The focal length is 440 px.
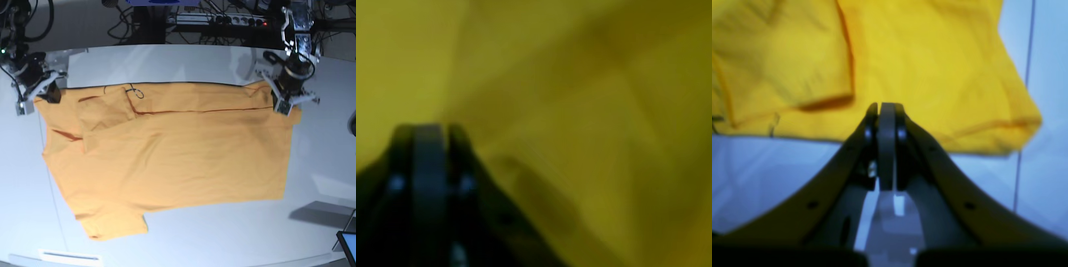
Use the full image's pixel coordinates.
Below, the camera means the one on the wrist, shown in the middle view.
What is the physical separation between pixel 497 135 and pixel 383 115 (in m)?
0.04

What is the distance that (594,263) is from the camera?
0.14 meters

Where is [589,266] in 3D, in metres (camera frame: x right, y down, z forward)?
(0.016, 0.040, 0.137)

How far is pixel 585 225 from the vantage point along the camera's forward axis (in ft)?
0.46

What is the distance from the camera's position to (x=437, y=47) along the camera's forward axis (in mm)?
155

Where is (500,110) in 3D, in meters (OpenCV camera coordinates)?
(-0.012, -0.008, 0.149)

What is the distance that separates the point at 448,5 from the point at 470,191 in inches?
3.43

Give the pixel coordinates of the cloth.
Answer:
(587, 0)

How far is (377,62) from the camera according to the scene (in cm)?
15.8

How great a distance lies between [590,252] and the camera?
0.14 m

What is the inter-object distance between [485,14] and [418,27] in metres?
0.03

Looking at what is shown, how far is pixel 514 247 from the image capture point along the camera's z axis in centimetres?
7.7

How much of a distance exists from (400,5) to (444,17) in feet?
0.06

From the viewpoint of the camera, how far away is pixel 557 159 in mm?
144

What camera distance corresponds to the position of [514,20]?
155mm
